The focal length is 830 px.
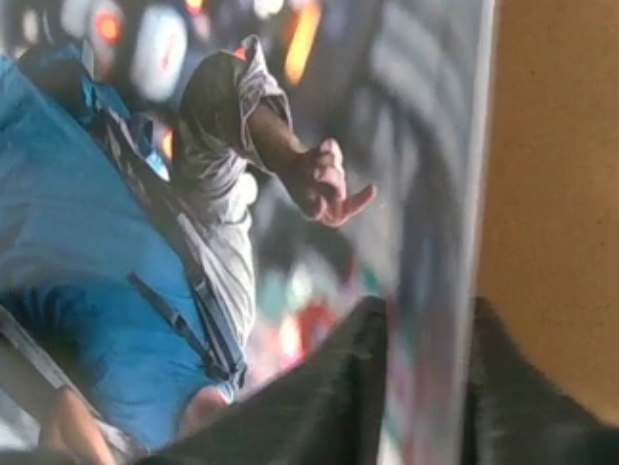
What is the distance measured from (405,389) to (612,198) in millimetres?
68

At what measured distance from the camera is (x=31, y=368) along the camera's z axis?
11.28 inches

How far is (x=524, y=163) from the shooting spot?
0.180 m

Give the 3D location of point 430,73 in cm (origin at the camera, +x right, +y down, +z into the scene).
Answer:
(2.8, -3.7, 18.9)

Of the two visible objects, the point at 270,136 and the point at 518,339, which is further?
the point at 270,136

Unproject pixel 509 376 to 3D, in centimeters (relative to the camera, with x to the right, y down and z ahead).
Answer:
(2.4, 1.7, 9.9)

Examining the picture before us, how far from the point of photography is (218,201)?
0.761 ft

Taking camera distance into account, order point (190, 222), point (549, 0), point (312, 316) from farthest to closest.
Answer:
point (190, 222) → point (312, 316) → point (549, 0)

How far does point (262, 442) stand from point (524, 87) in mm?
120

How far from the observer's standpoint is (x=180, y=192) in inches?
9.42

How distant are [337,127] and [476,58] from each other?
0.134 ft

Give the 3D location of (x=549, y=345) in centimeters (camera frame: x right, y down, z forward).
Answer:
(5.4, 2.6, 18.2)

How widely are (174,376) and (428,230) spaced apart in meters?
0.096

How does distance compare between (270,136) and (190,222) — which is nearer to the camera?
(270,136)

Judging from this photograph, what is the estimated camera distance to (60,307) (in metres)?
0.275

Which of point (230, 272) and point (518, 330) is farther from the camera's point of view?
point (230, 272)

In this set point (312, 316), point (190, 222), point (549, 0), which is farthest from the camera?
point (190, 222)

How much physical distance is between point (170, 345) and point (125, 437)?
0.037 metres

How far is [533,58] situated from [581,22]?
0.043ft

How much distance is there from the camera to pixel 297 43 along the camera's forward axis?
21.0 cm

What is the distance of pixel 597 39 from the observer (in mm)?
167

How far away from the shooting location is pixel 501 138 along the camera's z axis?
0.598 feet

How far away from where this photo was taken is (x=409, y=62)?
0.192 metres
